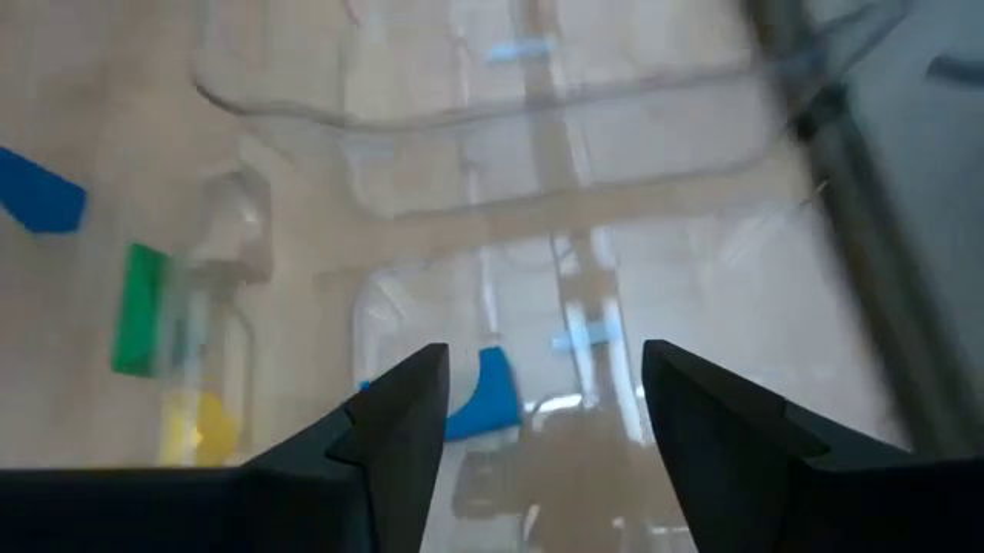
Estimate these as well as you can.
1. Going 10 in along the direction the fingers point: short of the green block @ <134, 347> still? Answer yes or no.
no
2. what move, relative to the hand itself, reaches the blue block @ <42, 198>
left by 10.1 in, up by 0.1 in, forward by 6.6 in
3. Tell me whether the green block @ <134, 347> sits left of the fingers. Answer yes or no.
yes
